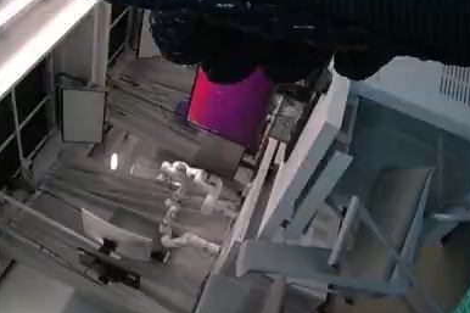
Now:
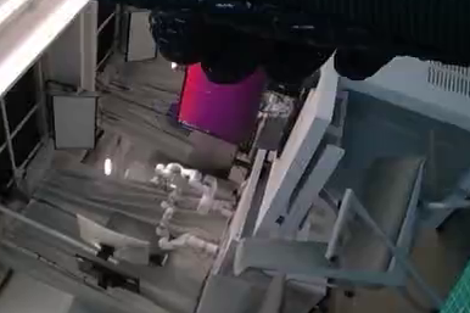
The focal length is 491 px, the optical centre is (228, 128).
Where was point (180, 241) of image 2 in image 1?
[183, 240]
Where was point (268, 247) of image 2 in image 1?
[271, 251]
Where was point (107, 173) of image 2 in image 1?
[113, 168]
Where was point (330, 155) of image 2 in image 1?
[338, 161]
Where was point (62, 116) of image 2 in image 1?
[71, 109]
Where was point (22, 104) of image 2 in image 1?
[32, 95]
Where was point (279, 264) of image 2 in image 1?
[281, 268]
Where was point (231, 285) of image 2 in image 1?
[232, 286]
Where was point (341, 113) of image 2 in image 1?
[351, 120]
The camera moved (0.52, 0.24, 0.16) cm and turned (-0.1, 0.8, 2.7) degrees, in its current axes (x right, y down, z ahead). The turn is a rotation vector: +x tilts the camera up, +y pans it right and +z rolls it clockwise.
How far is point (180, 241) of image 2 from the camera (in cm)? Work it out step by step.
In image 1: (183, 240)
Lens distortion: small
With the camera's turn undone = (183, 240) rotated by (0.1, -0.8, -2.7) degrees = (181, 241)
Parallax in x = 181 - 180 = 1 px, too small to triangulate
Depth by eye ≈ 430.7 cm
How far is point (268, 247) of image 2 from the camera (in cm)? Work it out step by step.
In image 1: (271, 251)
Lens distortion: small
With the camera's turn undone = (271, 251) rotated by (0.1, -0.8, -2.7) degrees = (270, 248)
Parallax in x = 270 - 268 = 2 px, too small to triangulate
Depth by eye ≈ 158.2 cm
